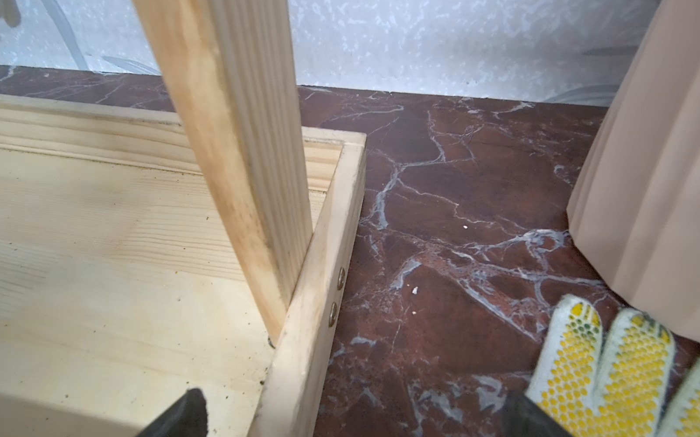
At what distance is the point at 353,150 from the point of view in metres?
0.21

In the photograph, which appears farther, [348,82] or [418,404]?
[348,82]

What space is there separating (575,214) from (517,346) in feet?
0.36

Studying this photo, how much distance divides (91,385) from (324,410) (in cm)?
12.3

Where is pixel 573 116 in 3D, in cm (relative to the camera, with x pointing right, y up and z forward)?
(26.4, 11.2, 35.2)

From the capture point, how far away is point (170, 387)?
0.495ft

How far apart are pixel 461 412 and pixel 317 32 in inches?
16.44

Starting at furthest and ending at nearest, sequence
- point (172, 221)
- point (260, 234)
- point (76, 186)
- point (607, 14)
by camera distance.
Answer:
point (607, 14) → point (76, 186) → point (172, 221) → point (260, 234)

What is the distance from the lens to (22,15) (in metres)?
0.43

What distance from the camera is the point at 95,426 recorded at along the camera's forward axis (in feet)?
0.46

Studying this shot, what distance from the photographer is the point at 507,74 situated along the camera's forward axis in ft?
1.29

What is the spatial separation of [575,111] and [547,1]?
11.8 cm

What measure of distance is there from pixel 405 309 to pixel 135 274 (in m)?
0.18

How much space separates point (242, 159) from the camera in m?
0.08

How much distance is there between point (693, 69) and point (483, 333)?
0.15 meters

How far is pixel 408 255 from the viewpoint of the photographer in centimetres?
21.6

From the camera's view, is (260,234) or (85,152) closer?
(260,234)

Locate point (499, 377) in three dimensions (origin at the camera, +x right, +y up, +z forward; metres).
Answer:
(0.083, -0.083, 0.160)

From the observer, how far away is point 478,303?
0.624 feet

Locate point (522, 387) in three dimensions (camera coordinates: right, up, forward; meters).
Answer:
(0.094, -0.086, 0.156)

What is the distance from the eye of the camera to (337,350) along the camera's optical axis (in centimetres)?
16.8

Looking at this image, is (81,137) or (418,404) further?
(81,137)

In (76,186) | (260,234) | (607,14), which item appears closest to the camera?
(260,234)
